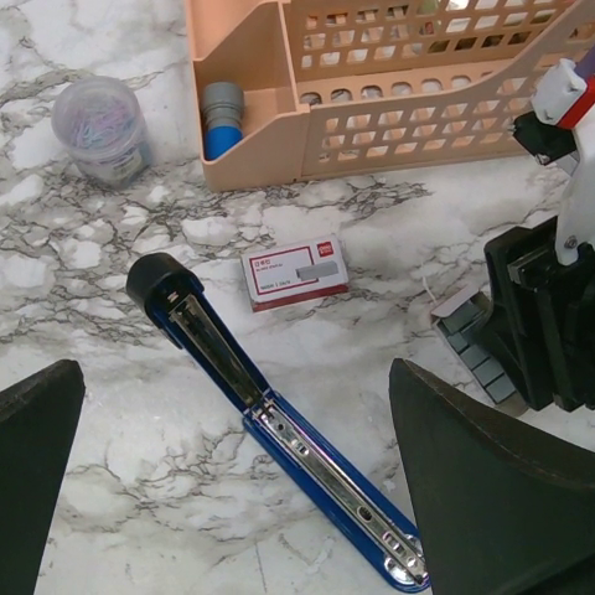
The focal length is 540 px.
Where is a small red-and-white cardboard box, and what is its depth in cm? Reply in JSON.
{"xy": [296, 272], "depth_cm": 36.5}
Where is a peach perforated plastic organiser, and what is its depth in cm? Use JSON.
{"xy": [388, 83], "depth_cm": 41.3}
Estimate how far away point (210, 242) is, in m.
0.39
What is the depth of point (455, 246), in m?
0.39
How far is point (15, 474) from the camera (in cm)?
10.6
